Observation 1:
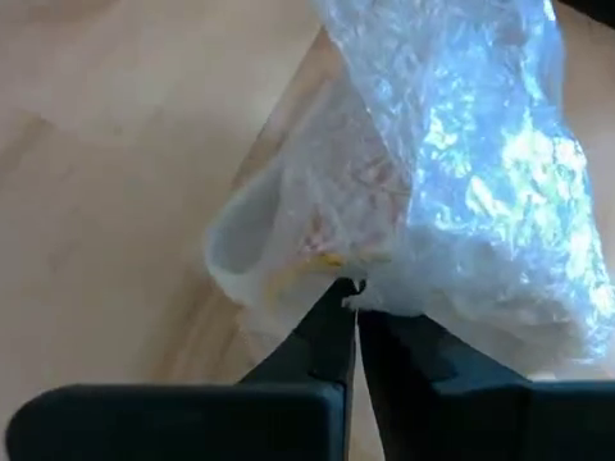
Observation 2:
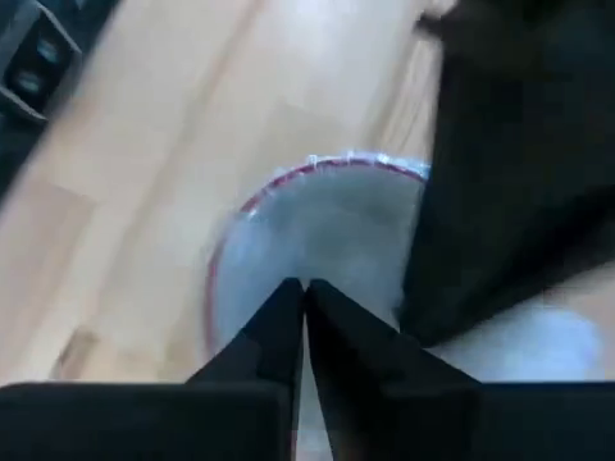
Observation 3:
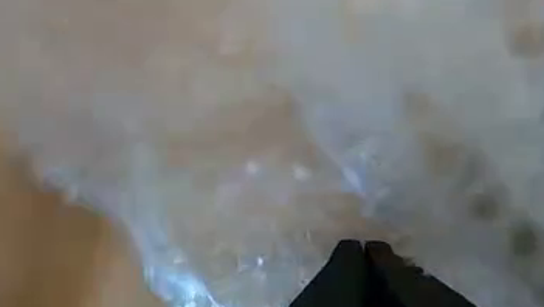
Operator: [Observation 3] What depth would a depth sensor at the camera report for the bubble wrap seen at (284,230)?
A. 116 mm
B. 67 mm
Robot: A
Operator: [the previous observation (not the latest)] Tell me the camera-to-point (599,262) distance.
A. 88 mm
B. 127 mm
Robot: A
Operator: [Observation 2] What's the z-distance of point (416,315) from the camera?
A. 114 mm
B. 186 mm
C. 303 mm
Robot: A
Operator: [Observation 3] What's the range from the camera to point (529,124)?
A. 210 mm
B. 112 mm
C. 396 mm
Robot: B
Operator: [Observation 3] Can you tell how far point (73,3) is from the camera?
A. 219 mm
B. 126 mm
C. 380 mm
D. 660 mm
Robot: B
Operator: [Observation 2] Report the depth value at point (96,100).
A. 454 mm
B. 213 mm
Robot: B
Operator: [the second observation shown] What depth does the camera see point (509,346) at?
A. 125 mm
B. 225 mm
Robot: B
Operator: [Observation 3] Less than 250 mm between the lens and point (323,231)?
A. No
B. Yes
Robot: B
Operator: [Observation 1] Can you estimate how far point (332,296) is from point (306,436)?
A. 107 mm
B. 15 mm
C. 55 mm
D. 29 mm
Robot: C
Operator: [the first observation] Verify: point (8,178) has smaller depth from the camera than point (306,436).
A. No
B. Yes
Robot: A
